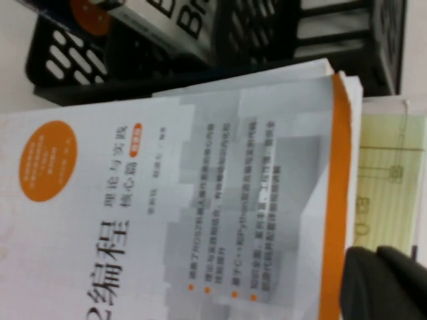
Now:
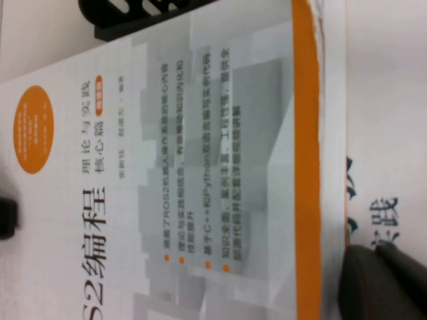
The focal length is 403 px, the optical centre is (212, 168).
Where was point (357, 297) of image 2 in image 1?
on the gripper
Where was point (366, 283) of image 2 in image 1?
on the gripper
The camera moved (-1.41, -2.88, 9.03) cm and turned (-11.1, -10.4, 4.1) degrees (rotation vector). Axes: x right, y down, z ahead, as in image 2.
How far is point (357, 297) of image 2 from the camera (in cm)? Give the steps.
In image 1: it moves with the camera, so can't triangulate
Depth by eye ≈ 9.8 cm
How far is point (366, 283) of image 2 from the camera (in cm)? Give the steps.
In image 1: it moves with the camera, so can't triangulate
Depth by eye ≈ 9.3 cm
